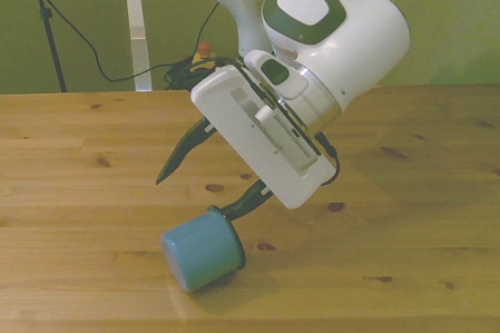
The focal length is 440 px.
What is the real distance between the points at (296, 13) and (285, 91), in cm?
9.7
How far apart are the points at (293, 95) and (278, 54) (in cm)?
11.2
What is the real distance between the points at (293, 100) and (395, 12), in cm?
15.3
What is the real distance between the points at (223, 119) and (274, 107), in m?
0.06
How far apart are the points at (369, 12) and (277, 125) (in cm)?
16.5
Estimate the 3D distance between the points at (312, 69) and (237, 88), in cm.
8.8
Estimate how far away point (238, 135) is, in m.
0.52
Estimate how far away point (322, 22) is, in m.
0.51
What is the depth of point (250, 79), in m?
0.50
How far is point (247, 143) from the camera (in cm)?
52.6
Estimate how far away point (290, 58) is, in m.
0.58
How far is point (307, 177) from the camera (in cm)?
54.1
